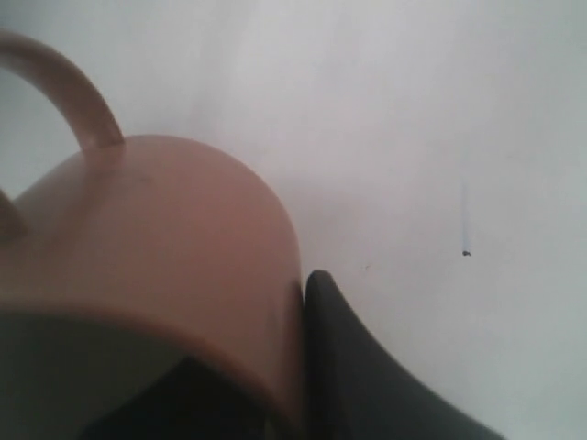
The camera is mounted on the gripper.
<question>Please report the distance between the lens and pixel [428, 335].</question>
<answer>6.8 inches</answer>
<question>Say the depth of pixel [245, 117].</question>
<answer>6.0 inches</answer>
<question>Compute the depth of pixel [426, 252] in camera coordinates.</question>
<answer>6.5 inches</answer>
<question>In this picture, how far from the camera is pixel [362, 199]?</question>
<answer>6.3 inches</answer>
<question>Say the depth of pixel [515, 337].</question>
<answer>6.9 inches</answer>
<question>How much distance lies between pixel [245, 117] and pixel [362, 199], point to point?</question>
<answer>2.0 inches</answer>
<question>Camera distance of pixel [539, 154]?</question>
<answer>6.3 inches</answer>
